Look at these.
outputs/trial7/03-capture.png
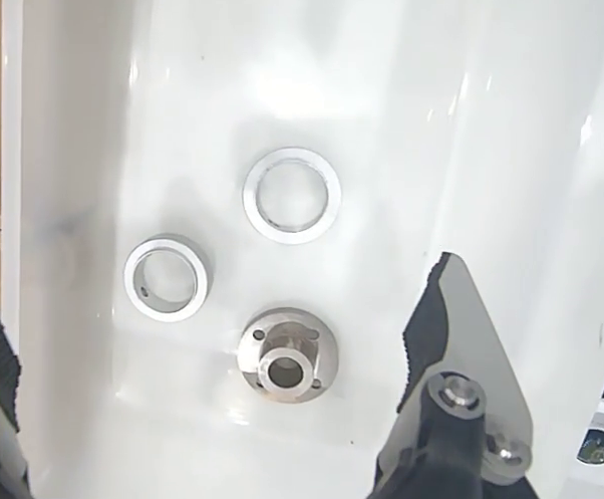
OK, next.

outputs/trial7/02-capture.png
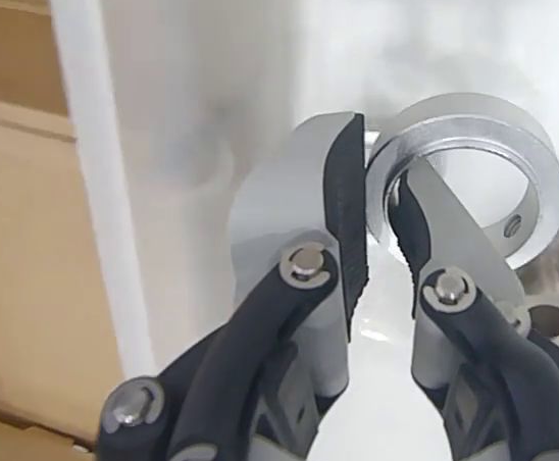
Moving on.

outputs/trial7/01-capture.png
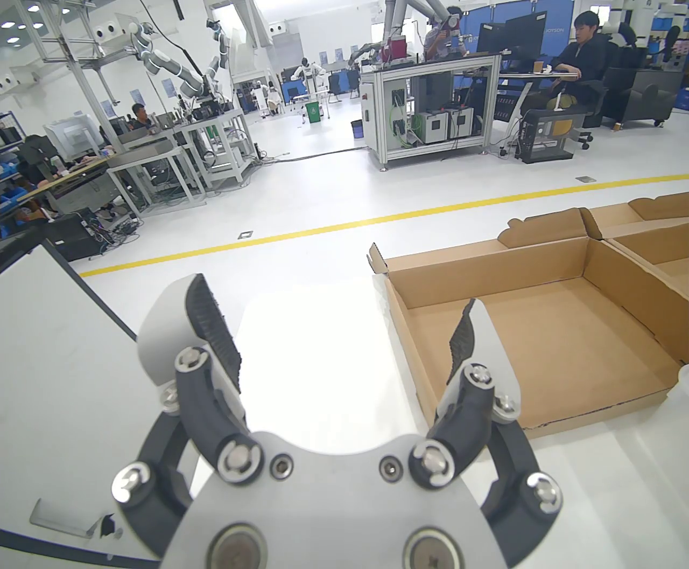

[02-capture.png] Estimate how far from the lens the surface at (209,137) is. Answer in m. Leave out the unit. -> 0.140
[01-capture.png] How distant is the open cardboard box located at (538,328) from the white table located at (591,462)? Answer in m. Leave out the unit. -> 0.164
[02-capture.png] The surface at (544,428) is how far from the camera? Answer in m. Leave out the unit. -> 0.065
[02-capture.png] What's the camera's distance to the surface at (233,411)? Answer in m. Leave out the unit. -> 0.076
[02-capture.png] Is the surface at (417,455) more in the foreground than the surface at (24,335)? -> yes
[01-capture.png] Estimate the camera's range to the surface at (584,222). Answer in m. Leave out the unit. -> 0.379
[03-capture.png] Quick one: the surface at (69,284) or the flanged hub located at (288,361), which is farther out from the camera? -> flanged hub located at (288,361)
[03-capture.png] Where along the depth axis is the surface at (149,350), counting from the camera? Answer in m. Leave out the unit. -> 0.284
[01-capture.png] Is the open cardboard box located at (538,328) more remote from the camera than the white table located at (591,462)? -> yes
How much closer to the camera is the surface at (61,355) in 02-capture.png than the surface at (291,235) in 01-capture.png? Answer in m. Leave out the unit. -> 1.811
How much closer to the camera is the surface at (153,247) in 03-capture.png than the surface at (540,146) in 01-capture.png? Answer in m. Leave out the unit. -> 2.215
